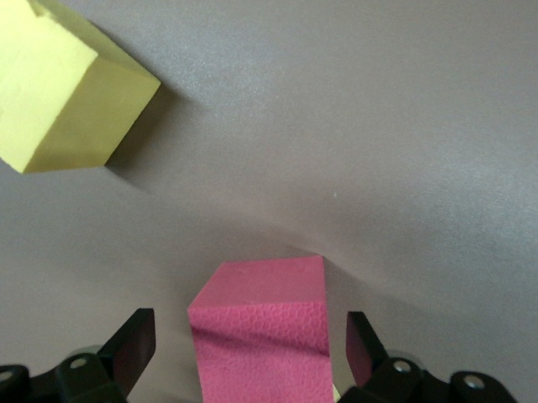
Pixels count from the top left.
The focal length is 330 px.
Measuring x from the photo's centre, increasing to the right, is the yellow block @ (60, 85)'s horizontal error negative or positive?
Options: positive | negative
negative

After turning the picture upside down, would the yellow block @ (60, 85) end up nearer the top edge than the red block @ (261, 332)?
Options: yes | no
no

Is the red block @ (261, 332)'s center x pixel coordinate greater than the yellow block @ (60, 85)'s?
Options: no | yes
yes

